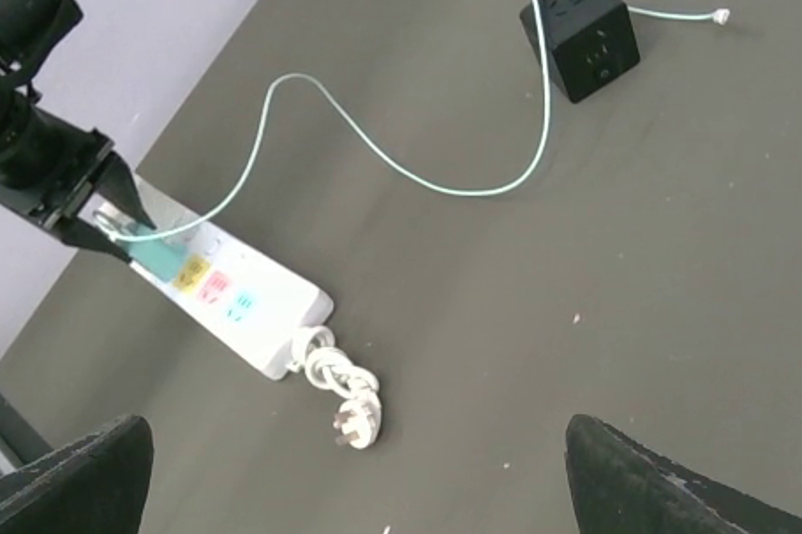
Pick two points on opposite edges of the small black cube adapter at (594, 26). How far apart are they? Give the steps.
Actual size ≈ 6.0 cm
Endpoints: (550, 54), (626, 7)
Size in pixels = √((626 − 550)² + (54 − 7)²) = 89 px
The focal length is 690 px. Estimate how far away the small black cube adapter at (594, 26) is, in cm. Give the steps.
Depth = focal length × actual size ÷ size in pixels = 690 × 6.0 ÷ 89 = 46.5 cm
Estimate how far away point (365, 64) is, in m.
0.688
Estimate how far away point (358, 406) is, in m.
0.474
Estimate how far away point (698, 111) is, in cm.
47.6
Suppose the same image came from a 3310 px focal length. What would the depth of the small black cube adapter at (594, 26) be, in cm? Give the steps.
Depth = focal length × actual size ÷ size in pixels = 3310 × 6.0 ÷ 89 = 223.1 cm
